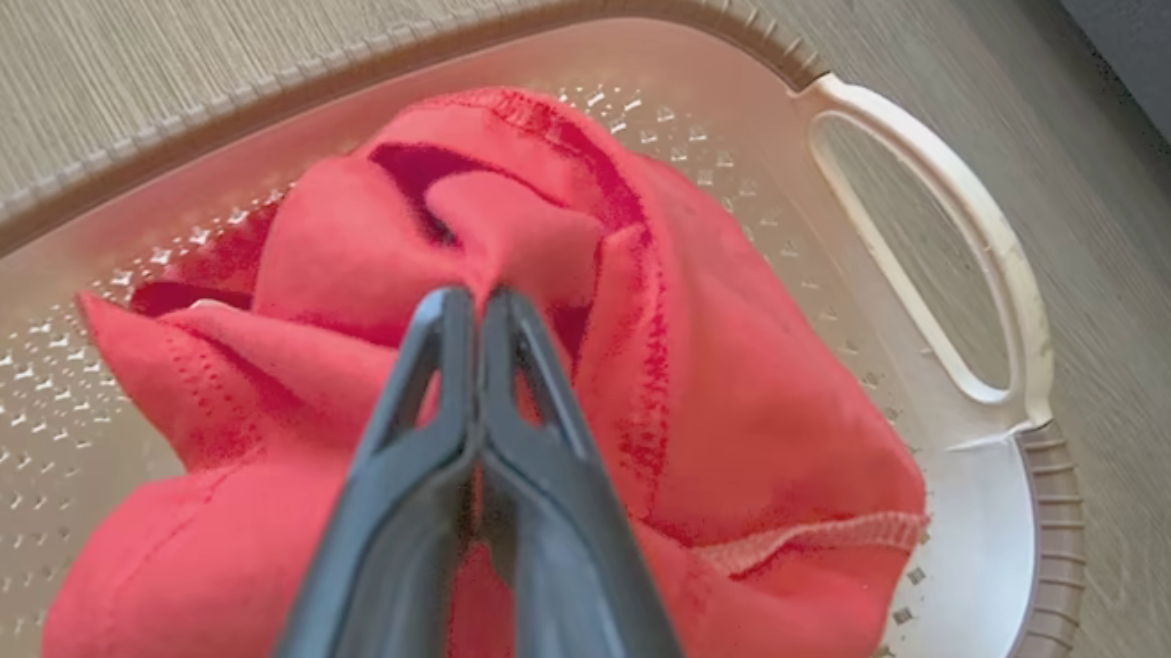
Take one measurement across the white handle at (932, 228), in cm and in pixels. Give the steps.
True span ≈ 10.8 cm
Opposite edges: (837, 78), (1050, 413)
Span in pixels = √((1050 − 837)² + (413 − 78)²) = 397 px
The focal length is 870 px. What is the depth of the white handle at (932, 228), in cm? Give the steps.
Distance = focal length × true span ÷ span in pixels = 870 × 10.8 ÷ 397 = 23.7 cm
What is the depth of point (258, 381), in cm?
12.4
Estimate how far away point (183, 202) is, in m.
0.23
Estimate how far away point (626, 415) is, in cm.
12.1
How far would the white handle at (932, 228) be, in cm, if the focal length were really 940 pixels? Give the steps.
Distance = focal length × true span ÷ span in pixels = 940 × 10.8 ÷ 397 = 25.6 cm
